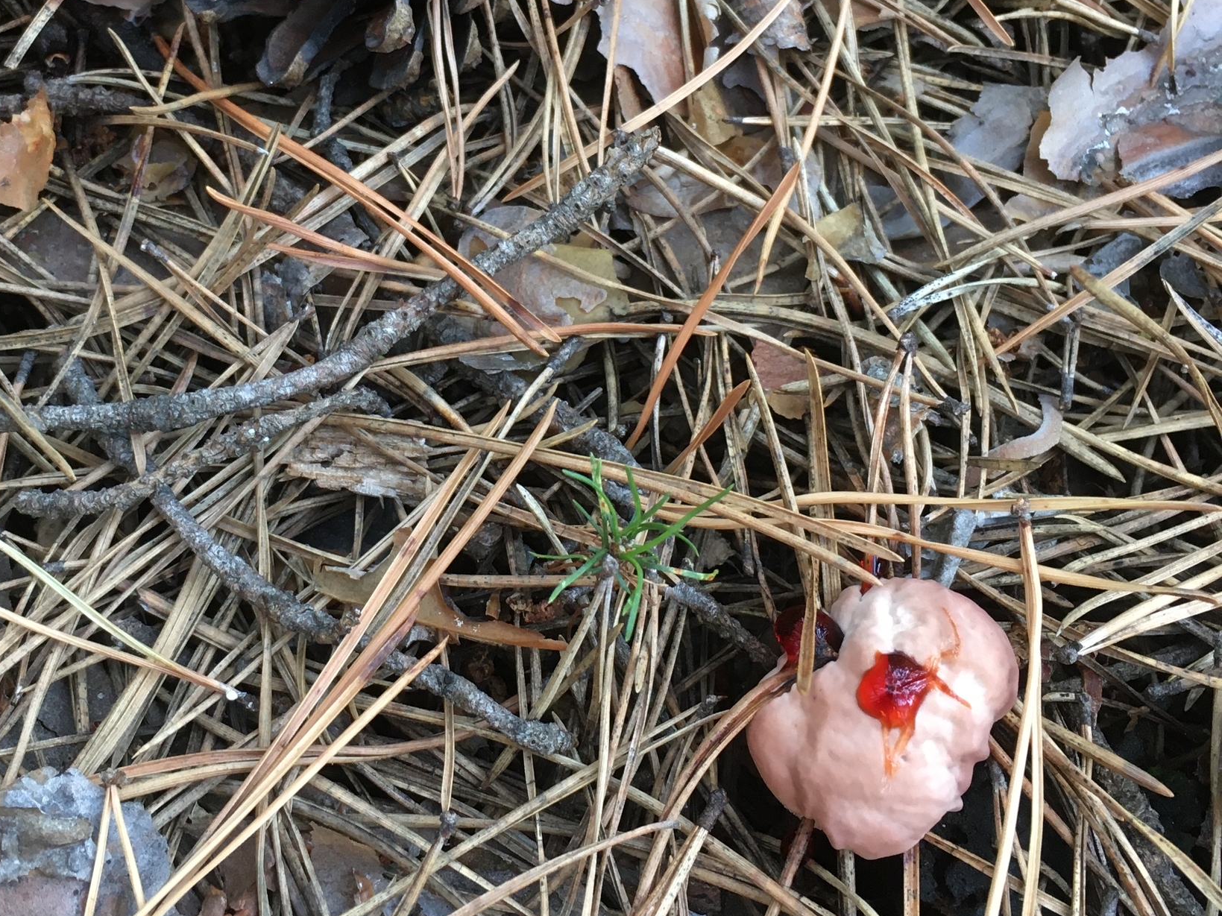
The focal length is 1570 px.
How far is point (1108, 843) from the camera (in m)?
0.226
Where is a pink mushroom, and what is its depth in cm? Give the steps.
Location: (889, 715)
Edge pixels: (816, 821), (972, 602)
Size in the image = sqrt((972 - 816)**2 + (821 - 602)**2) = 269 px
True size ~ 3.7 cm
Depth = focal length * true size / size in the image = 1570 * 3.7 / 269 = 21.6 cm
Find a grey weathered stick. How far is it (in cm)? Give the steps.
Location: (306, 614)
Edge pixels: (66, 382), (555, 756)
Size in the image = sqrt((555 - 66)**2 + (756 - 382)**2) = 616 px
True size ~ 9.1 cm
Depth = focal length * true size / size in the image = 1570 * 9.1 / 616 = 23.2 cm
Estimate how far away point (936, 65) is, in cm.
27.9
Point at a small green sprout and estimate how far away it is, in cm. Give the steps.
Location: (630, 542)
Edge pixels: (591, 463), (651, 581)
Size in the image = sqrt((651 - 591)**2 + (581 - 463)**2) = 132 px
True size ~ 1.9 cm
Depth = focal length * true size / size in the image = 1570 * 1.9 / 132 = 22.6 cm
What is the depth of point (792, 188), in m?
0.259
